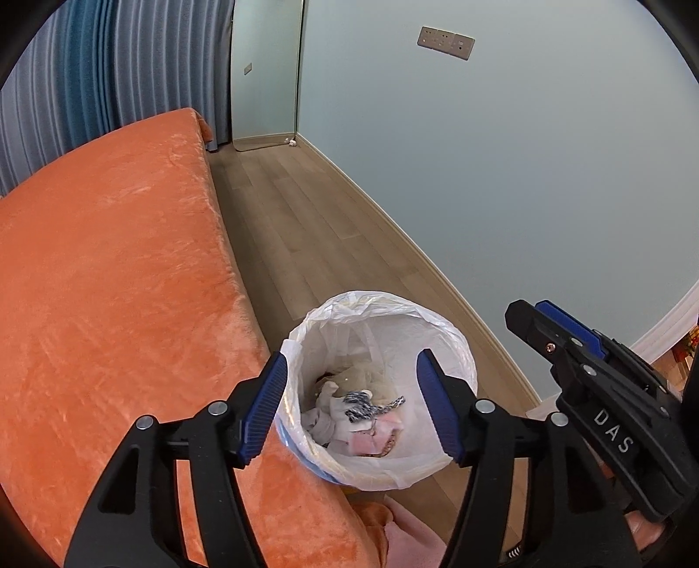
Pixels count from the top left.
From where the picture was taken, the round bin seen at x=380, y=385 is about 47.8 cm away.
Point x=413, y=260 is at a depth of 118.9 cm.
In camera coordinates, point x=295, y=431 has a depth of 23.6 cm.
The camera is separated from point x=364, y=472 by 22.5 cm.
